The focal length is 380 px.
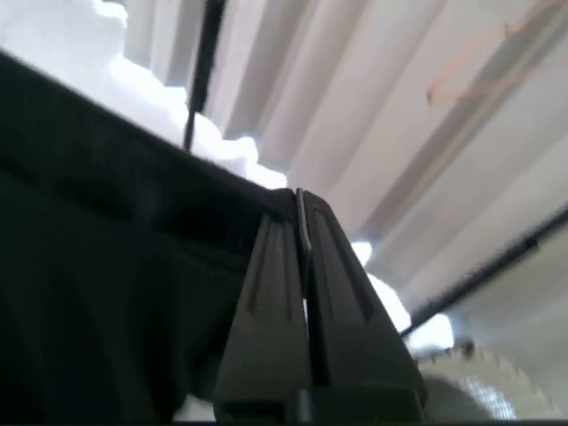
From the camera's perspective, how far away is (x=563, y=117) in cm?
83.0

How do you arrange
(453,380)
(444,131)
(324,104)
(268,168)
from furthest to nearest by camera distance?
(268,168)
(324,104)
(444,131)
(453,380)

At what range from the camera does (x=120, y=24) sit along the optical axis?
1784mm

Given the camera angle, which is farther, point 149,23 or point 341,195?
point 149,23

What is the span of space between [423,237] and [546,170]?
1.234ft

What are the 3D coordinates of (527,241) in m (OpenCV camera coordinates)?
(0.347, 0.042, 0.560)

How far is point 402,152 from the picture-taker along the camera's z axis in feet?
3.643

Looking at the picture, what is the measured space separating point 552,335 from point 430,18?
0.888 metres

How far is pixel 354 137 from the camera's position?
1.209 meters

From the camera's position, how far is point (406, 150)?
1103 millimetres

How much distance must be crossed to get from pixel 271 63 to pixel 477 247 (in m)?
0.874

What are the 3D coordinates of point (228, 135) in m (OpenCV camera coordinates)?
(-0.225, -0.315, 1.542)

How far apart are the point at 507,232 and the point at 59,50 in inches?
70.34

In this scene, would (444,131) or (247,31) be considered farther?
(247,31)

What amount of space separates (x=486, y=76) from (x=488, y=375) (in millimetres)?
660

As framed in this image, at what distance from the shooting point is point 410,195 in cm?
115.8

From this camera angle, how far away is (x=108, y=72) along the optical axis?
5.138 feet

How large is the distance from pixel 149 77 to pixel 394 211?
117.3 cm

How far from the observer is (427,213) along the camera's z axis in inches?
44.69

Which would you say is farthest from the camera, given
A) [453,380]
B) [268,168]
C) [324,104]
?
[268,168]

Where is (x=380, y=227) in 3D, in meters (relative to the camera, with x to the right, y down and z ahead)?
(0.317, 0.049, 1.280)

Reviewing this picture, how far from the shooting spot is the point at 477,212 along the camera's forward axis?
1.037m

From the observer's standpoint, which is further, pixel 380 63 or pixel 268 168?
pixel 268 168
